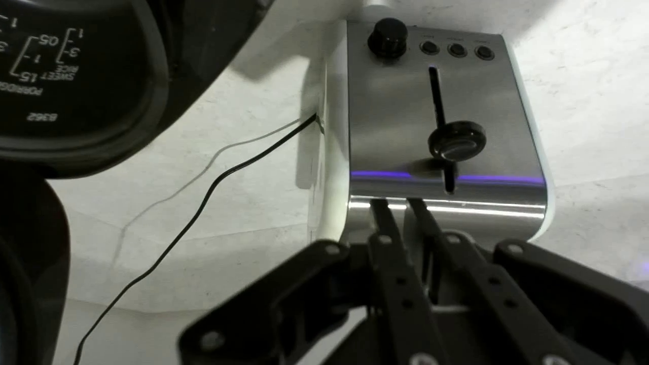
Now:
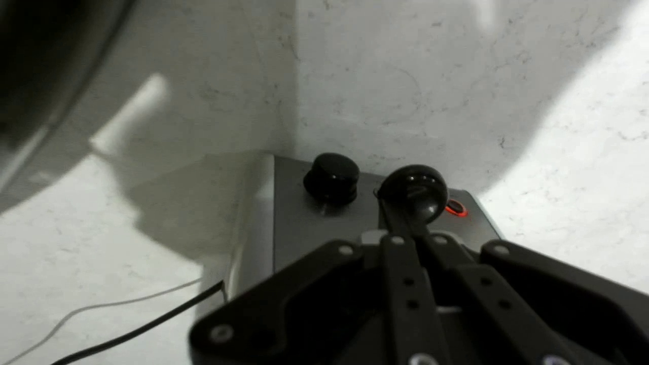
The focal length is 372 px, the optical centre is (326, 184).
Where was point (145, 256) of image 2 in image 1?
[260, 104]
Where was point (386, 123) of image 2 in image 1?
out of view
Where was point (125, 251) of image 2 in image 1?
[247, 100]
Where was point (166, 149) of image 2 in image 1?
[269, 18]
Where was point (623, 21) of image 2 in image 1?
out of view
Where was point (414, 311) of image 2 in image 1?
on the gripper
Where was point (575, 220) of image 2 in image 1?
[616, 50]
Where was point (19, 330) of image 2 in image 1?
[183, 162]
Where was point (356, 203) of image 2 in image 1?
[409, 46]
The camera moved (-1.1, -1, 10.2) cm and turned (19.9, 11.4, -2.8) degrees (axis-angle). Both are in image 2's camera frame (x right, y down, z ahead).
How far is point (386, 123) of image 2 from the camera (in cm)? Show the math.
Match in image 1: out of view, so can't triangulate
Estimated depth ≈ 22.8 cm
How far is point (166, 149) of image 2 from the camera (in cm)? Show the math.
Match in image 1: (269, 18)
Lens distortion: small
With the camera's turn undone = (269, 18) rotated by (-19.9, -11.4, 2.8) degrees = (203, 149)
Disparity in x = 203 − 166 = 37 px
Pixels from centre = 203 − 326 = -123 px
Depth = (focal length × move right − pixels from centre × move ahead) / disparity = (372 × (-1.1) − (-123) × 10.2) / 37 = (-409.2 − (-1254.6)) / 37 = 845.4 / 37 = 22.8 cm
